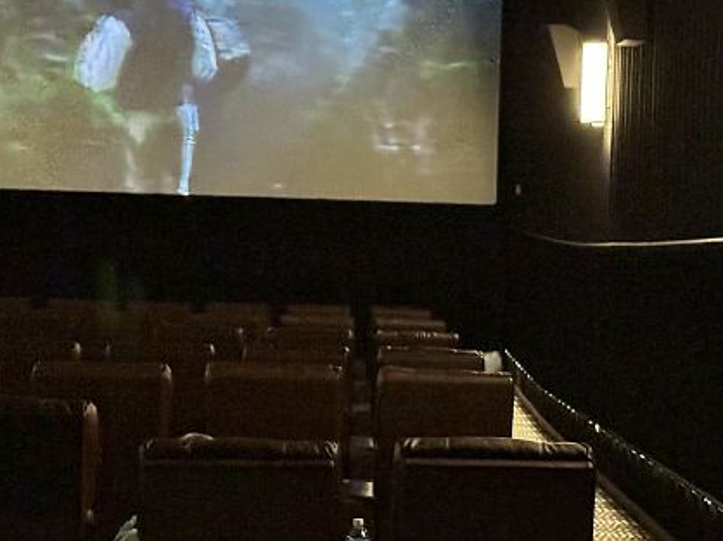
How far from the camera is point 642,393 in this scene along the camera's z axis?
5403 mm

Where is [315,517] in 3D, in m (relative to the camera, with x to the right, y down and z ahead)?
(-0.09, 0.48, 2.49)

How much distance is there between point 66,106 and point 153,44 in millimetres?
882

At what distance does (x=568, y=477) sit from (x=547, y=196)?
6.90 metres

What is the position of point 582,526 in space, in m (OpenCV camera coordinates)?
(0.44, 0.51, 2.54)

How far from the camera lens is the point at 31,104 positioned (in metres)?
10.3

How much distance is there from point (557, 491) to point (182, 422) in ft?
7.31

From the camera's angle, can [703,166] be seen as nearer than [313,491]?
No

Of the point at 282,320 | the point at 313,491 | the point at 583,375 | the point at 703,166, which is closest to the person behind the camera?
the point at 313,491

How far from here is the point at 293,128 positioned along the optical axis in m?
10.4

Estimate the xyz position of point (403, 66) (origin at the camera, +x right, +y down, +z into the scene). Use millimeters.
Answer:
(354, -1701, 10380)

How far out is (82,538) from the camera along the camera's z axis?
8.94ft

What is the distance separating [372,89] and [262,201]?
4.71 ft

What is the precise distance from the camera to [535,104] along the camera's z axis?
10173mm

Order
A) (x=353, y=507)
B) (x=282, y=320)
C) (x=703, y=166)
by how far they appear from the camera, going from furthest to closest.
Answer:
(x=282, y=320)
(x=703, y=166)
(x=353, y=507)

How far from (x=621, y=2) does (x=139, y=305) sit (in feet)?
16.5

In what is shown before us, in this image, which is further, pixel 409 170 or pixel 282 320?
pixel 409 170

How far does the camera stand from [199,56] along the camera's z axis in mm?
10220

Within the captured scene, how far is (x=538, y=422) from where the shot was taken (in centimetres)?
765

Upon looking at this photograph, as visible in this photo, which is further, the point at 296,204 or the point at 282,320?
the point at 296,204

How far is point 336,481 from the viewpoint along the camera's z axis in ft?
8.19

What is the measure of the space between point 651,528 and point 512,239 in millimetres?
6307

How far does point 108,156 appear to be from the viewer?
10.3 m
